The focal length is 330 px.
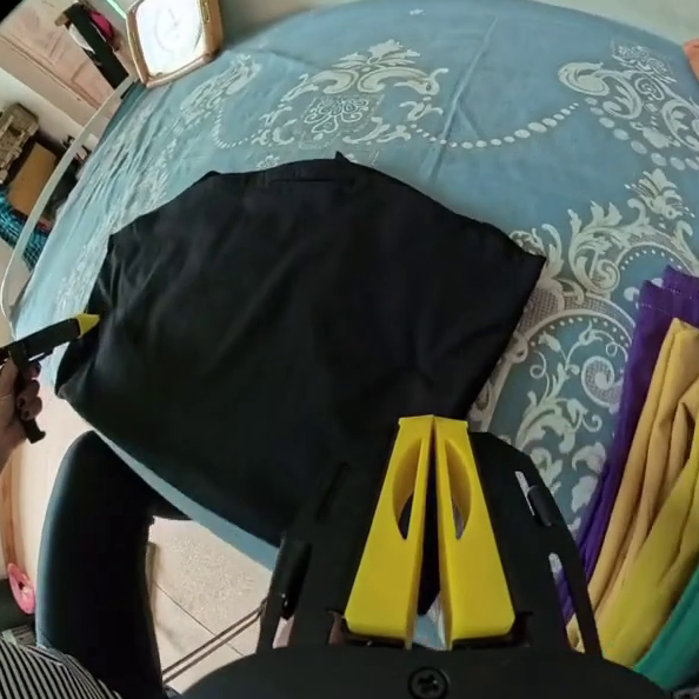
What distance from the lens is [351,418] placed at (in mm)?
256

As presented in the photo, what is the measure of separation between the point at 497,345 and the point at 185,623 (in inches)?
56.83

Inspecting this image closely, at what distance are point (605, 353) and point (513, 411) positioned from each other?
88 millimetres

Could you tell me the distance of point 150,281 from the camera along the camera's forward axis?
428mm

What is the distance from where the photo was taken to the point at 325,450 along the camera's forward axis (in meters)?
0.257

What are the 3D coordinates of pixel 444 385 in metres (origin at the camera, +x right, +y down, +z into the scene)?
(0.069, 0.025, 0.235)

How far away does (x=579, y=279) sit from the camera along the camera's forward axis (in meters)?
0.227

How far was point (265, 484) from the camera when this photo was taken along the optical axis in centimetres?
27.1

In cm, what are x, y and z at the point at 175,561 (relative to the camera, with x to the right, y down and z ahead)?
(-69.0, 71.6, 98.7)

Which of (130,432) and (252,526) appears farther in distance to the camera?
(130,432)

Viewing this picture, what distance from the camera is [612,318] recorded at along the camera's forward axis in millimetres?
208

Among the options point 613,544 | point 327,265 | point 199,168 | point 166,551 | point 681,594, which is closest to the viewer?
point 681,594

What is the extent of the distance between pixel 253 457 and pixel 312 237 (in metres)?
0.212

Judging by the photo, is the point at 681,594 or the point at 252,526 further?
the point at 252,526

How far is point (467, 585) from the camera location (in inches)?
2.08

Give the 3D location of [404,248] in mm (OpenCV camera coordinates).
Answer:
(43, -87, 279)

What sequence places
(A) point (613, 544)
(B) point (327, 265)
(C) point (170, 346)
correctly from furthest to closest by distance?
1. (C) point (170, 346)
2. (B) point (327, 265)
3. (A) point (613, 544)

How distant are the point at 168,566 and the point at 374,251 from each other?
1332mm

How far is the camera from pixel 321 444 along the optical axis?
260 mm

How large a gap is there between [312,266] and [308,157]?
0.597 ft

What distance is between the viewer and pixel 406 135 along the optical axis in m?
0.346

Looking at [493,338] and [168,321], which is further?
[168,321]

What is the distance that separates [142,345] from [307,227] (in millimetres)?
253
